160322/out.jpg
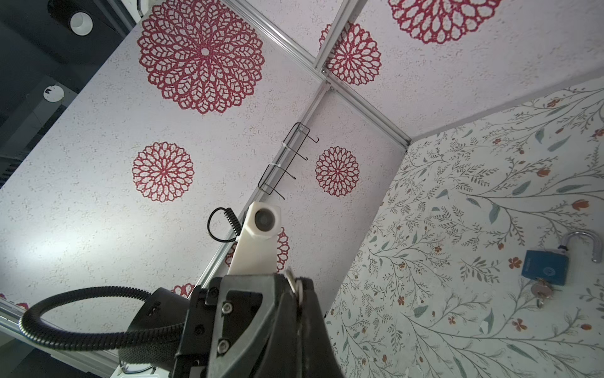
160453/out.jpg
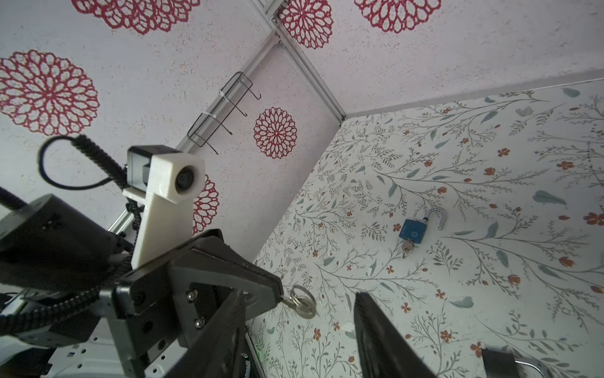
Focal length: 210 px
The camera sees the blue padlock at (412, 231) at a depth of 38.1 cm.
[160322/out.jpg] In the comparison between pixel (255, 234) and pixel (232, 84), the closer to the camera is pixel (255, 234).
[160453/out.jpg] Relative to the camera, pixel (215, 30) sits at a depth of 62.6 cm.
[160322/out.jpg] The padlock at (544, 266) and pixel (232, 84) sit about 80.1 cm from each other.
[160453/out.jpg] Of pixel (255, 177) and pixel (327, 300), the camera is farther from pixel (255, 177).
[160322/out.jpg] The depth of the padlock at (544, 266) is 27.1 cm.
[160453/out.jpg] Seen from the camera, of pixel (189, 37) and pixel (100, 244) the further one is pixel (189, 37).
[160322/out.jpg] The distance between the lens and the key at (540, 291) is 26.7 cm.
